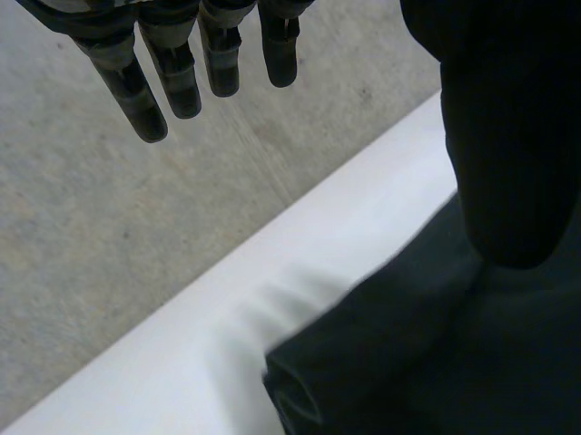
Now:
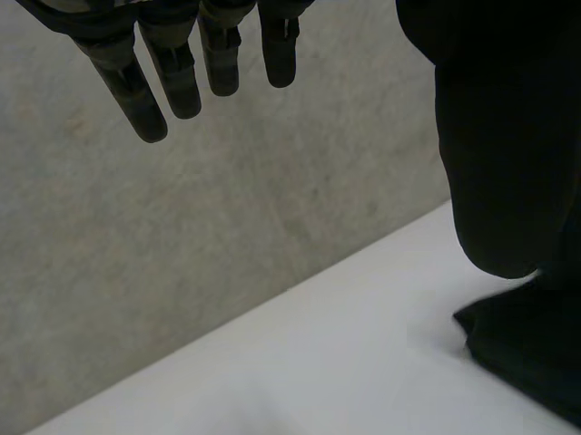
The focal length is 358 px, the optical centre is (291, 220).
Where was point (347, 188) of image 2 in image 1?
[329, 72]
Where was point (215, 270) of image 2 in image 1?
[173, 206]
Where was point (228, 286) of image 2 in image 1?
[195, 225]
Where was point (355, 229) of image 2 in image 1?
[349, 126]
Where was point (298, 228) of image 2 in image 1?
[274, 134]
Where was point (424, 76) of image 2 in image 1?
out of view
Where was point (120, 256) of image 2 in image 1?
[25, 206]
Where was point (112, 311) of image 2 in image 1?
[34, 286]
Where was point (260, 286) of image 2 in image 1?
[239, 218]
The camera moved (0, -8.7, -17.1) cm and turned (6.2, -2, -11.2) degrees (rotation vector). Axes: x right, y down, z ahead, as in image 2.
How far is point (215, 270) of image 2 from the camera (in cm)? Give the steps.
Match in image 1: (173, 206)
Lens distortion: small
Corrected for the turn = (173, 206) rotated by (-6.2, 2, 11.2) degrees = (188, 223)
Parallax in y = 223 − 270 = -47 px
Pixels from centre = 223 − 220 = 3 px
Depth = (focal length × move down − pixels from centre × move ahead) / parallax = (358 × (-8.7) − 3 × (-17.1)) / (-47) = (-3114.6 − (-51.3)) / (-47) = -3063.3 / (-47) = 65.2 cm
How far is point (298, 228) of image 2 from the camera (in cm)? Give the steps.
Match in image 1: (274, 134)
Lens distortion: small
Corrected for the turn = (274, 134) rotated by (-6.2, 2, 11.2) degrees = (300, 173)
Parallax in y = 173 − 228 = -55 px
Pixels from centre = 173 − 220 = -47 px
Depth = (focal length × move down − pixels from centre × move ahead) / parallax = (358 × (-8.7) − (-47) × (-17.1)) / (-55) = (-3114.6 − 803.7) / (-55) = -3918.3 / (-55) = 71.2 cm
